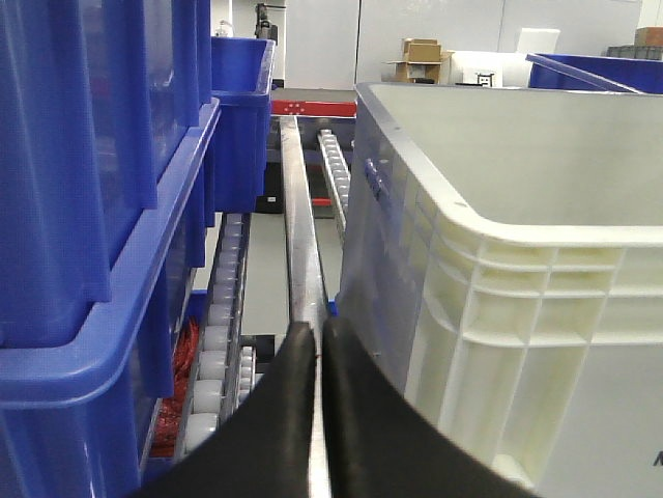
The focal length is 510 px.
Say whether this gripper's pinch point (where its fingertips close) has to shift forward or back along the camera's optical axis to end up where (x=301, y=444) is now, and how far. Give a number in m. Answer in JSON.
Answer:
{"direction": "back", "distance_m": 0.049}

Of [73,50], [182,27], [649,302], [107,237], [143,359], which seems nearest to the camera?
[73,50]

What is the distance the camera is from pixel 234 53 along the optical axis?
3.124 ft

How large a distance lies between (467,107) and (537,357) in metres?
0.288

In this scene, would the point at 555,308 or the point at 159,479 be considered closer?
the point at 159,479

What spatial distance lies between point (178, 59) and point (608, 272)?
0.378 m

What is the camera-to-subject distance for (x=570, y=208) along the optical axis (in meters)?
0.515

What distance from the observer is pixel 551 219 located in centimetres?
51.9

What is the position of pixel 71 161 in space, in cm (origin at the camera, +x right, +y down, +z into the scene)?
(-9.5, -2.5, 20.0)

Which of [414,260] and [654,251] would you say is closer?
[654,251]

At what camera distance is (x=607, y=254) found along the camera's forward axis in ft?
0.674

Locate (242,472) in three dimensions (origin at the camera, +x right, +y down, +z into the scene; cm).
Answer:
(-0.9, 3.0, 6.3)

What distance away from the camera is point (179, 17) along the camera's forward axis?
1.416 feet

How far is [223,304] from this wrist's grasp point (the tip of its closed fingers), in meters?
0.427

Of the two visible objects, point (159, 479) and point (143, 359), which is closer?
point (159, 479)

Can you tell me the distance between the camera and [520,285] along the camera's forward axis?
0.677ft

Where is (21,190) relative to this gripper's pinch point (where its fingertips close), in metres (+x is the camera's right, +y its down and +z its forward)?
(-0.103, -0.042, 0.059)

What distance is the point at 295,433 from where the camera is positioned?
0.074 metres

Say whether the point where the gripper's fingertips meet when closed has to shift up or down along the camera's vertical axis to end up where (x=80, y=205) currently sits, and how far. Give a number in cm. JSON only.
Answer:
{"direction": "up", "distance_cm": 3.8}

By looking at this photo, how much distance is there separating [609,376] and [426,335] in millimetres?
84

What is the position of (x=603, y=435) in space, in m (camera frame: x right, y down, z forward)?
(0.144, 0.106, 0.259)

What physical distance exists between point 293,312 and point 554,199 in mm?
282

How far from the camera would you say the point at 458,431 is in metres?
0.244

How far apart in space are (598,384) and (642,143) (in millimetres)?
344

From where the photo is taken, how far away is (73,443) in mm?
219

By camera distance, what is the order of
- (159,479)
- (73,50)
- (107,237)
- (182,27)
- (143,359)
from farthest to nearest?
1. (182,27)
2. (143,359)
3. (107,237)
4. (73,50)
5. (159,479)

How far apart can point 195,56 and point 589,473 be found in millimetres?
443
